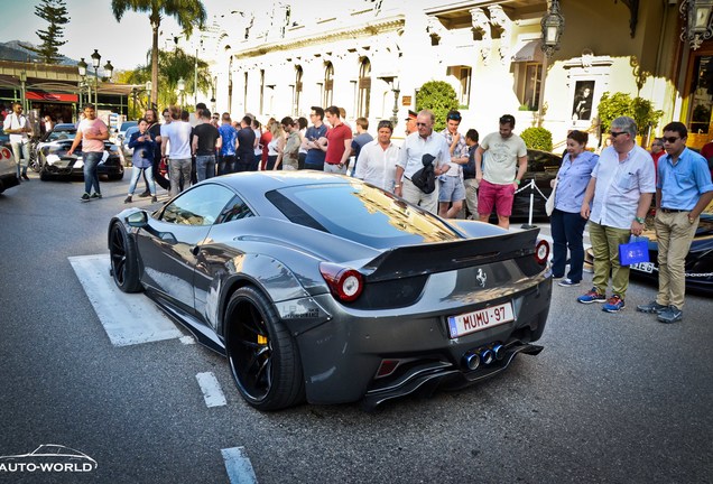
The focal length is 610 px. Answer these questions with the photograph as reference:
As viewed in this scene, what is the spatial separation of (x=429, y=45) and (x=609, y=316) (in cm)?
2494

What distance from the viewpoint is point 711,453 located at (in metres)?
3.17

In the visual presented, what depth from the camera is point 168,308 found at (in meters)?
4.68

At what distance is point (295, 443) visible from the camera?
10.2ft

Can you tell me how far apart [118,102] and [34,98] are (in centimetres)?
899

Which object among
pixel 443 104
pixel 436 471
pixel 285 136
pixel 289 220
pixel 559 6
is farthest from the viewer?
pixel 443 104

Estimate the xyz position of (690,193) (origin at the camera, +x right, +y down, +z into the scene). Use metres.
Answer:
(3.05, -0.45, 5.54)

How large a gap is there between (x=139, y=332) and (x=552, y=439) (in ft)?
10.2

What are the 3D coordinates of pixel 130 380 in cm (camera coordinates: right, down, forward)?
(-143, 87, 382)

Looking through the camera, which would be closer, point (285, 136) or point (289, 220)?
point (289, 220)

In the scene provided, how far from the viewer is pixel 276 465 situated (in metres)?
2.91

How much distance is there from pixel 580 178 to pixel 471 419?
4201 mm

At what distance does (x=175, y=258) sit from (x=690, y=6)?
12.8 metres

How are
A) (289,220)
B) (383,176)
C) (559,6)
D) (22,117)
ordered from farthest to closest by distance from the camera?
(559,6), (22,117), (383,176), (289,220)

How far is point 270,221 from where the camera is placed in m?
3.75

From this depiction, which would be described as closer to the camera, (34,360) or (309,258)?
(309,258)

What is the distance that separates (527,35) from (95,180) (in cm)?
1710

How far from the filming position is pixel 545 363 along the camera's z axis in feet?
14.4

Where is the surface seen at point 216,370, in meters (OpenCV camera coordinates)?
(-0.93, 0.86, 4.05)

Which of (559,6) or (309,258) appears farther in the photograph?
(559,6)

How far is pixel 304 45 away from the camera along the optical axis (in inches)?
1719

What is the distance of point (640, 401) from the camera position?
380cm

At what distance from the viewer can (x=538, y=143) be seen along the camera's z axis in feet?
65.9
